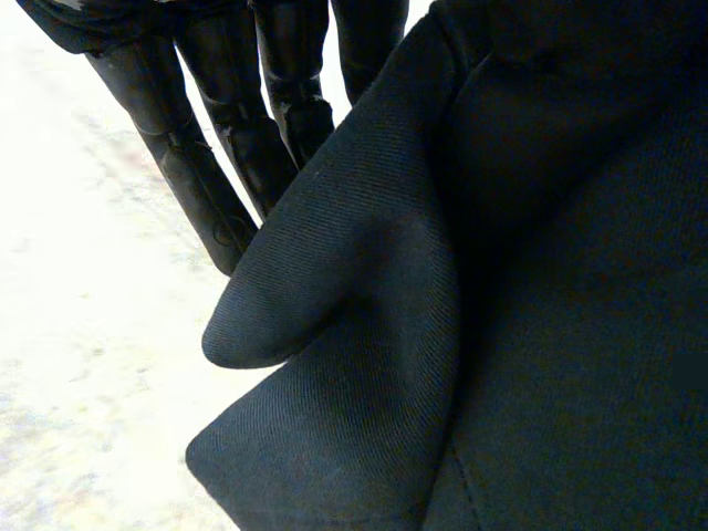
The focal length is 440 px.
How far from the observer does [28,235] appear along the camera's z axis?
0.491m

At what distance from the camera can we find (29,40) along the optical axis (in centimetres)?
51.4

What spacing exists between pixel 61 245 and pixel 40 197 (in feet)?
0.196

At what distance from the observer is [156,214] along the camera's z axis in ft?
1.801

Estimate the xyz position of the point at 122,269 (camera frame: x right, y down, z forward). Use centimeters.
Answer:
(-28.3, 0.0, 52.6)

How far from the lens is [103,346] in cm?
50.8

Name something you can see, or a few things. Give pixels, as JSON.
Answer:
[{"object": "cloth", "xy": [498, 333]}]

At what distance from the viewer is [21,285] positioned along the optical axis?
0.483 meters

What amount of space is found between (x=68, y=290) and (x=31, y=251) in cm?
5.8

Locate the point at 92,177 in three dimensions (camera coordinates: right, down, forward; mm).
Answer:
(-319, -112, 524)

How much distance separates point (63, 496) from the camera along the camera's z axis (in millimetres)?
477

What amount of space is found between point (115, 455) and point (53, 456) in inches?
2.41

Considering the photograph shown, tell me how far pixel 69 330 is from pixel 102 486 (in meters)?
0.183

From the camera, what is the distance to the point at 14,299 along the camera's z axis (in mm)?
480

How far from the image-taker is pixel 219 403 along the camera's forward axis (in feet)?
1.814
